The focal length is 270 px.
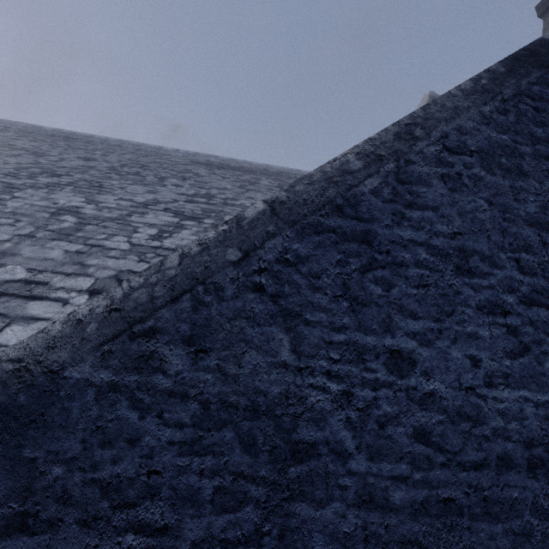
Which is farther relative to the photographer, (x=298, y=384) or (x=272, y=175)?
(x=272, y=175)

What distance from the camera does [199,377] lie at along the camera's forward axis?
5.65 feet

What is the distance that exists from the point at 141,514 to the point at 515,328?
2.82m

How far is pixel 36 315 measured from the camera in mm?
2555

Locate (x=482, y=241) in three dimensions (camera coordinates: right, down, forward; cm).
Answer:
(165, -26, 218)

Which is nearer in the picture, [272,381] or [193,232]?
[272,381]

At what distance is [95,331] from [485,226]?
2935mm

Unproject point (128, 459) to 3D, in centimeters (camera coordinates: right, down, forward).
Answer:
(-85, 108, 160)

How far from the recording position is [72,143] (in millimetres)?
8328

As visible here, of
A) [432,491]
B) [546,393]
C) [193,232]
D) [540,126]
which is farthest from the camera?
[193,232]

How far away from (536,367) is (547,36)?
10.8 feet

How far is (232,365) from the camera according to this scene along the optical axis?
1.76 m

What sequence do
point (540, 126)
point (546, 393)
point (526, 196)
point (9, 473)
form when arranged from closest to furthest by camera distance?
1. point (9, 473)
2. point (546, 393)
3. point (526, 196)
4. point (540, 126)

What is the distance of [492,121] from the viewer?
240cm

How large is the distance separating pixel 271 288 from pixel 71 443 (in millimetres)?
1465

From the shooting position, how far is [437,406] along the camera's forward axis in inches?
75.3

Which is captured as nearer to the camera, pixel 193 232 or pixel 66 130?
pixel 193 232

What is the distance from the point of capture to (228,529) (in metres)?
1.62

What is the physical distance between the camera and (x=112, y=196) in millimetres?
5039

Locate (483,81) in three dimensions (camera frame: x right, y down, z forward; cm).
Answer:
(193, -179, 254)

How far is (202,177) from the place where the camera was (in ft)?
23.1

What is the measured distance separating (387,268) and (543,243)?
1.42 meters

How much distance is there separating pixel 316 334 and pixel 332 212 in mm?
896
